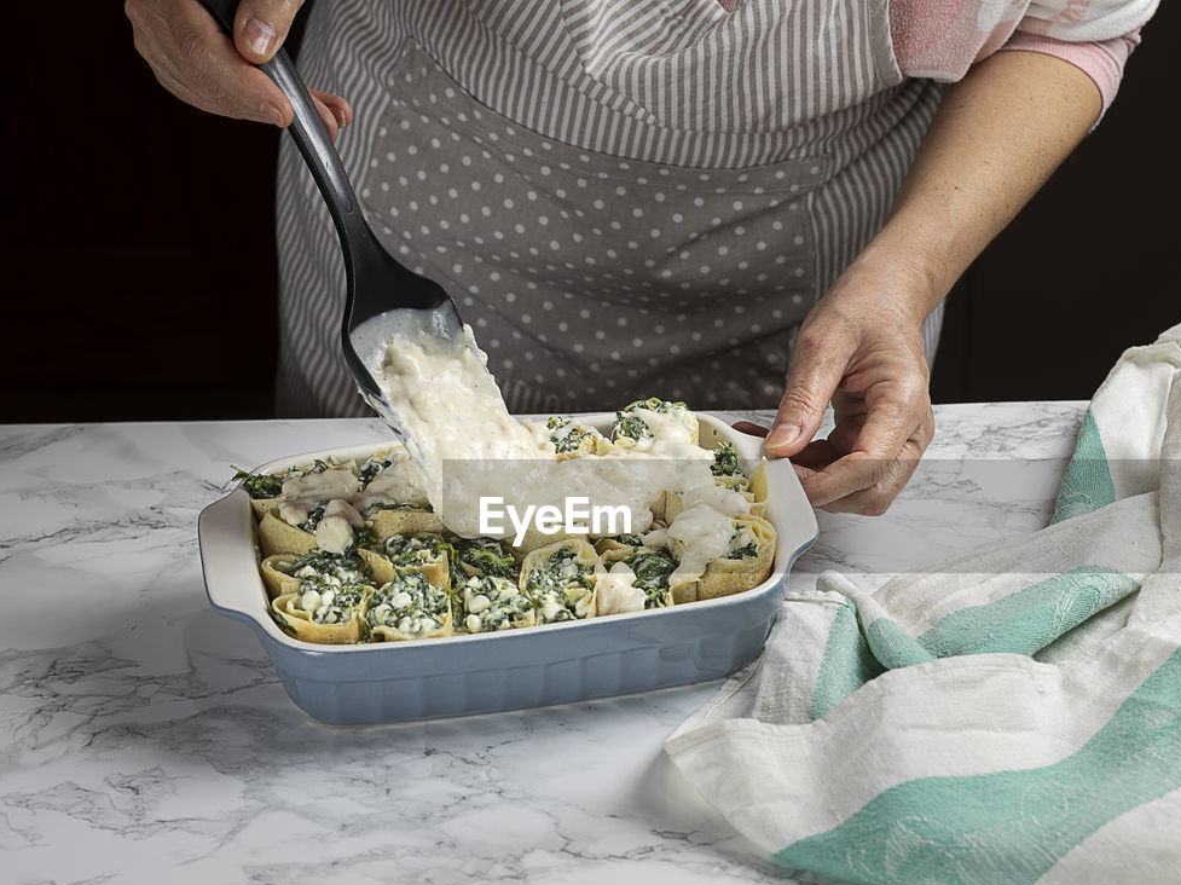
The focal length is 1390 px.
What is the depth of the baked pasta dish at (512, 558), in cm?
84.2
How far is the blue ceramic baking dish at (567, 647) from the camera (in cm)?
79.8
